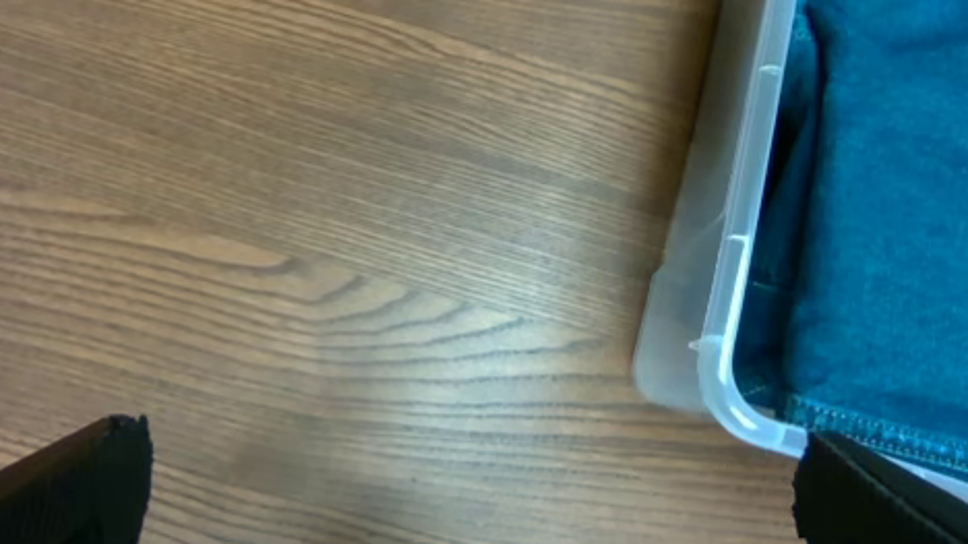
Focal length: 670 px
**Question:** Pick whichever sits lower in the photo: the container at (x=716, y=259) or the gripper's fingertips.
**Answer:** The gripper's fingertips.

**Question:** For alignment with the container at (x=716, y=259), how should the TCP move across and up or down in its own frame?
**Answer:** Right 98mm and down 60mm.

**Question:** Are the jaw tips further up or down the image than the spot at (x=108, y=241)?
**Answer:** Down.

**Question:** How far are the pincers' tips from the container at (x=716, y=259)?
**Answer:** 199mm.

